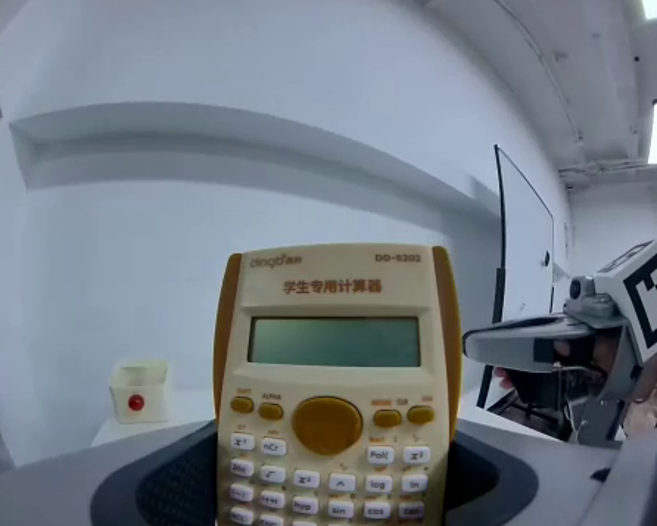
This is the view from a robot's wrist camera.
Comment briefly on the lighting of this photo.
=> Bright, cool indoor lighting
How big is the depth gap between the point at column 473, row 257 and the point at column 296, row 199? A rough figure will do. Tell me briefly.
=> The gap is 493 millimetres.
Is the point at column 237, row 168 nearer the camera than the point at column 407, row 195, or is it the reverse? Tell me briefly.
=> The point at column 237, row 168, I think.
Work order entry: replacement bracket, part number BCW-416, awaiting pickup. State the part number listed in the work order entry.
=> The part number listed is BCW-416.
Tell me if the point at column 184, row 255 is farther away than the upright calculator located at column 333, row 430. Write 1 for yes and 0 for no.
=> 1
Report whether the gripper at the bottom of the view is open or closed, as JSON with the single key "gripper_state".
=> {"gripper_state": "open"}
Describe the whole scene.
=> A cream and mustard-yellow calculator stands upright in front of the camera, with the gripper's dark pads on either side of its lower part. Behind it are a white wall with a recess and a small pale container with a red dot. On the right, another gripper-like device with a black-and-white marker is visible in front of a whiteboard-like panel.
